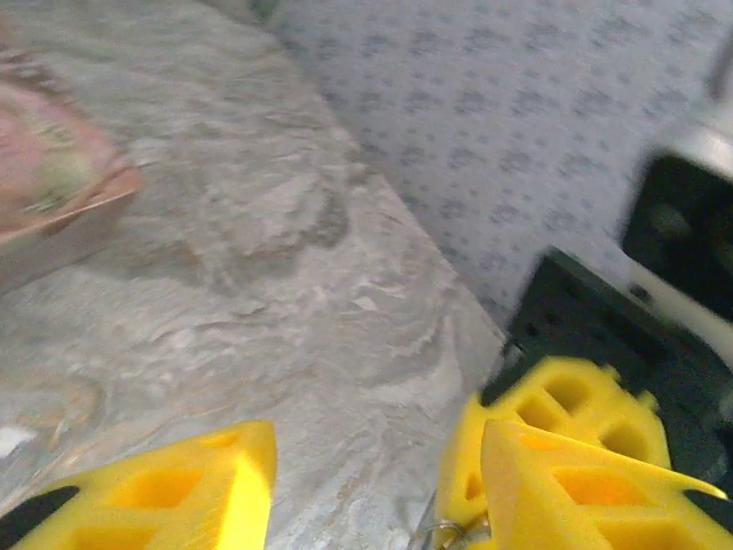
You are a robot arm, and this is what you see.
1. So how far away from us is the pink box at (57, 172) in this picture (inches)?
around 11.5 inches
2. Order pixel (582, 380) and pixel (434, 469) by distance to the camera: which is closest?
pixel (582, 380)
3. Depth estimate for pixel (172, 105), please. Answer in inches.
around 20.2 inches
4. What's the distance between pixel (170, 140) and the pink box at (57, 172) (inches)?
around 8.3 inches
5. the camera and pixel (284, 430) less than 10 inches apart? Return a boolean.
false
